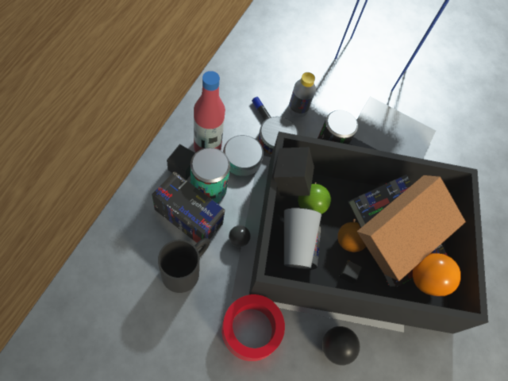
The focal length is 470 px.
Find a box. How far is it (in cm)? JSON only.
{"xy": [188, 208], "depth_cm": 87.3}
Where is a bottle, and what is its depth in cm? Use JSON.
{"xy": [302, 95], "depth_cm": 101.3}
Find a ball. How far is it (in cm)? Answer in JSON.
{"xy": [239, 236], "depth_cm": 89.8}
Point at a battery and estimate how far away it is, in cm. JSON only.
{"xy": [260, 108], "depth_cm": 106.1}
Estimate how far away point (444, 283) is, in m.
0.81
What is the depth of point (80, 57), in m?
1.88
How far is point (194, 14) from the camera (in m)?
2.04
